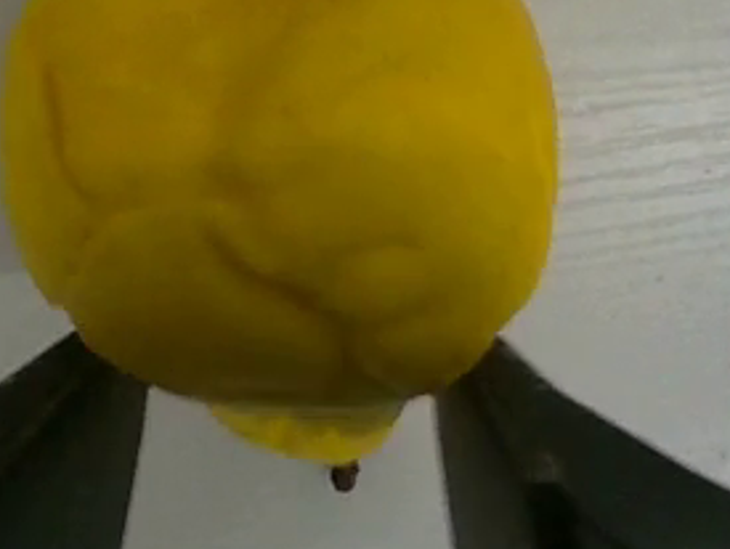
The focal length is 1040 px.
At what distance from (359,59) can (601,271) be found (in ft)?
0.289

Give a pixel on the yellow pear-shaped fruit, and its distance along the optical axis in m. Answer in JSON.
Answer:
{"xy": [282, 168], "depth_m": 0.099}

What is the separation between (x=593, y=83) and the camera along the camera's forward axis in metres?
0.158

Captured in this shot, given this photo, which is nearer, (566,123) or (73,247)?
(73,247)

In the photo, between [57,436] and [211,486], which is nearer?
[57,436]

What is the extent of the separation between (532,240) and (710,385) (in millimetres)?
95

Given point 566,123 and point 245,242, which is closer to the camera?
point 245,242

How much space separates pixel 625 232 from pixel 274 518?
3.27 inches

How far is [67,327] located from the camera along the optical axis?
170 millimetres

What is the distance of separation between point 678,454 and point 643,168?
6.2 cm

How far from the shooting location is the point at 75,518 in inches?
4.27

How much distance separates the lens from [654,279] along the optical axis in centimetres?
17.8

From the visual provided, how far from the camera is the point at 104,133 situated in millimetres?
102

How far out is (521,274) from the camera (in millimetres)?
111

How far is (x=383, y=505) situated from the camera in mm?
197

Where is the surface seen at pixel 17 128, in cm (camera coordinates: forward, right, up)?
(10.8, -3.7, 1.6)

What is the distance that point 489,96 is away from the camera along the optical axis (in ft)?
0.343

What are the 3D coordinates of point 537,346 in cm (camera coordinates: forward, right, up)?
(18.2, 3.0, -1.2)
